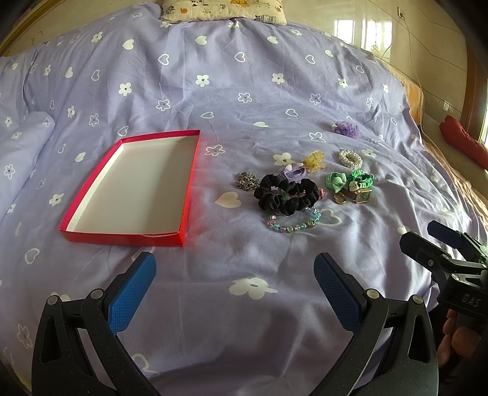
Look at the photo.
If the red box at pixel (x=134, y=199) marks the destination, how far should the black scrunchie at pixel (x=305, y=189) travel left/right, up/down and forward/back as the camera sees it? Give it in inches.
10.4 left, 0.6 down, 1.1 forward
Pretend the robot grabs the red box at pixel (x=134, y=199) and brings it to the purple scrunchie at pixel (x=349, y=129). Does the gripper carry it left or right in the frame?
right
To get to the red box at pixel (x=134, y=199) in this view, which way must the lilac cover at pixel (x=234, y=314) slide, left or right?
left
To reach where the lilac cover at pixel (x=234, y=314) sits, must the black scrunchie at pixel (x=305, y=189) move closer to the camera or farther from the camera?
closer
To bring the lilac cover at pixel (x=234, y=314) over to the red box at pixel (x=134, y=199), does the robot need to move it down or up in the image?
up
Up or down in the image: which way must the purple scrunchie at pixel (x=349, y=129) move to reach the lilac cover at pixel (x=234, y=314)?
down
Against the purple scrunchie at pixel (x=349, y=129), is the lilac cover at pixel (x=234, y=314) farther from or nearer to the camera? Reply farther or closer.
closer
